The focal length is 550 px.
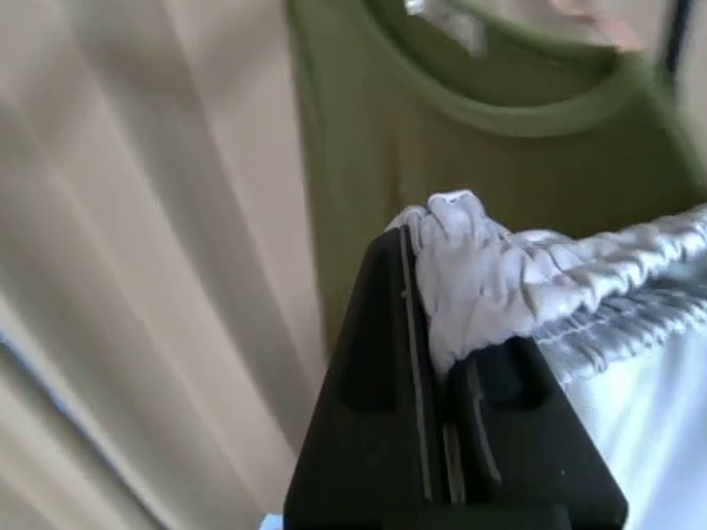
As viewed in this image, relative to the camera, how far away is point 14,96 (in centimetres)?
39.5

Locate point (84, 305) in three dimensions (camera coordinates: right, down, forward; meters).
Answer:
(-0.243, 0.036, 0.508)

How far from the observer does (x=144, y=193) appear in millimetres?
471

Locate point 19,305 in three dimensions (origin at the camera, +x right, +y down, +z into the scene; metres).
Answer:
(-0.284, 0.034, 0.478)

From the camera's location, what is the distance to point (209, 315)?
0.569m

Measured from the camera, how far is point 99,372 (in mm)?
550

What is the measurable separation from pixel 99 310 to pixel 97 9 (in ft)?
0.853

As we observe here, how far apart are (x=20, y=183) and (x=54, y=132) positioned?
0.166 feet

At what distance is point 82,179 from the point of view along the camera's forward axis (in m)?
0.442

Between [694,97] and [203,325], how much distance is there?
688mm

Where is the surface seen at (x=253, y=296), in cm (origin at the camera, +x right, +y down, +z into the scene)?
(-10.4, 3.3, 58.7)

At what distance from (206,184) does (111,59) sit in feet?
0.417

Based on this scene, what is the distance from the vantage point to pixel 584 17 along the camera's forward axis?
0.594 meters

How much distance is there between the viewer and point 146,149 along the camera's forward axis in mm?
457

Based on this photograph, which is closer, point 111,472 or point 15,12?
point 15,12

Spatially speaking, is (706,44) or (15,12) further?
(706,44)

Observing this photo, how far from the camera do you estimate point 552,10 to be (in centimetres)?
57.5

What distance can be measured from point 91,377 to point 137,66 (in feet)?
0.998

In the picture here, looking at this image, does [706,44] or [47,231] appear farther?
[706,44]

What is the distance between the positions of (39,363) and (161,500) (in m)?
0.274

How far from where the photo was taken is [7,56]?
0.382m
